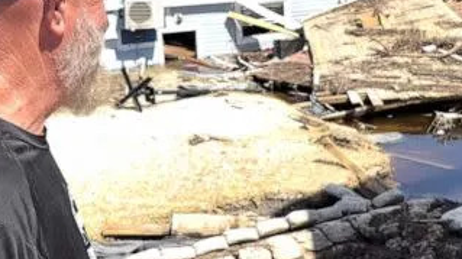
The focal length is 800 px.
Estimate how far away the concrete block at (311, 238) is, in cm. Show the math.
Edges: (291, 234), (332, 244)
Real size ≈ 37.3 cm
Size in pixels = √((332 - 291)² + (244 - 234)²) = 42 px
Depth = focal length · real size / size in pixels = 800 · 37.3 / 42 = 710.5 cm
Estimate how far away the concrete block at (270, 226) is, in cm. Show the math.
Edges: (256, 231), (289, 222)
Real size ≈ 31.1 cm
Size in pixels = √((289 - 256)² + (231 - 222)²) = 34 px
Depth = focal length · real size / size in pixels = 800 · 31.1 / 34 = 731.8 cm
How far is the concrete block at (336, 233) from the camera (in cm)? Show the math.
Edges: (317, 225), (354, 237)
Real size ≈ 36.4 cm
Size in pixels = √((354 - 317)² + (237 - 225)²) = 39 px
Depth = focal length · real size / size in pixels = 800 · 36.4 / 39 = 746.7 cm
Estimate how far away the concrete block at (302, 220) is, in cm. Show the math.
Edges: (288, 221), (315, 216)
Real size ≈ 26.2 cm
Size in pixels = √((315 - 288)² + (221 - 216)²) = 27 px
Depth = focal length · real size / size in pixels = 800 · 26.2 / 27 = 776.3 cm
